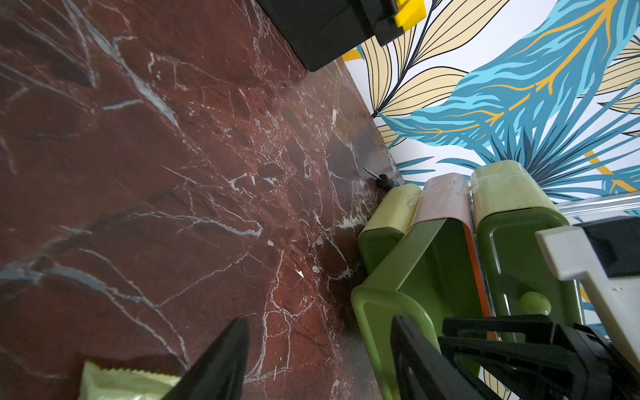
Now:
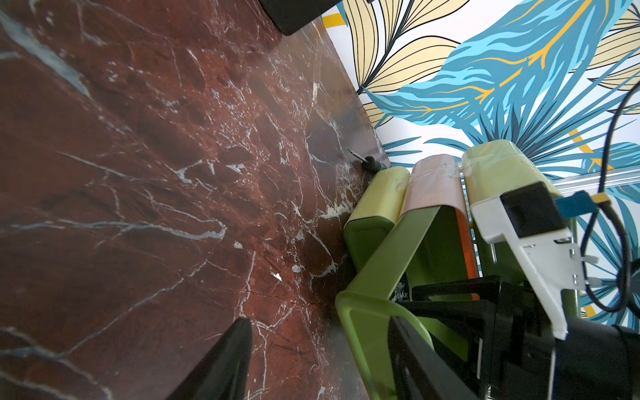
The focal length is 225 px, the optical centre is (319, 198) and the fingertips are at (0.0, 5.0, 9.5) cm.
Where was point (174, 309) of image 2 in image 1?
[224, 287]
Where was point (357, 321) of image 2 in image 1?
[369, 314]
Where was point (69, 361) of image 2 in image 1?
[160, 312]
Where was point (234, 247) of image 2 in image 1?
[268, 244]
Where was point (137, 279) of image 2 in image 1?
[202, 260]
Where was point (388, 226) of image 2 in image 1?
[399, 236]
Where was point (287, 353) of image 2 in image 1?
[307, 341]
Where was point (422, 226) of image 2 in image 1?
[430, 233]
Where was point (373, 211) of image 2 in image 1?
[385, 223]
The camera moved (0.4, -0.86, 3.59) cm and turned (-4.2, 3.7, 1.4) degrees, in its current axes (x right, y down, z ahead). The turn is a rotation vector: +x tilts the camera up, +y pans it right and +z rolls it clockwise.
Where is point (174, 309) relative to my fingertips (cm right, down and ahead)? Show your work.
Same point in image 1: (224, 287)
Lens distortion: small
Without the rotation = (224, 287) rotated by (4.2, -3.7, -1.4) degrees = (211, 273)
Shift in x = 211 - 174 = 37 px
Pixels from centre = 211 - 319 = -108 px
Depth = (focal length * move right - pixels from centre * move ahead) / shift = (225 * 0.4 - (-108) * 3.59) / 37 = (90 - (-387.72)) / 37 = 477.72 / 37 = 12.9 cm
Right of the camera ≈ -8.4 cm
Down from the camera ≈ 6.0 cm
Offset = (right, down, depth) - fingertips = (-8.4, 6.0, 12.9) - (0.0, 5.0, 9.5) = (-8.4, 1.0, 3.4) cm
Between the fingers? no
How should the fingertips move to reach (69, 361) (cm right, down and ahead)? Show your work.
Same point in image 1: (160, 312)
Lens distortion: small
Without the rotation = (160, 312) rotated by (4.2, -3.7, -1.4) degrees = (146, 301)
Shift in x = 146 - 69 = 77 px
Pixels from centre = 146 - 319 = -173 px
Depth = (focal length * move right - pixels from centre * move ahead) / shift = (225 * 0.4 - (-173) * 3.59) / 77 = (90 - (-621.07)) / 77 = 711.07 / 77 = 9.2 cm
Right of the camera ≈ -10.3 cm
Down from the camera ≈ 6.3 cm
Offset = (right, down, depth) - fingertips = (-10.3, 6.3, 9.2) - (0.0, 5.0, 9.5) = (-10.3, 1.3, -0.3) cm
Between the fingers? no
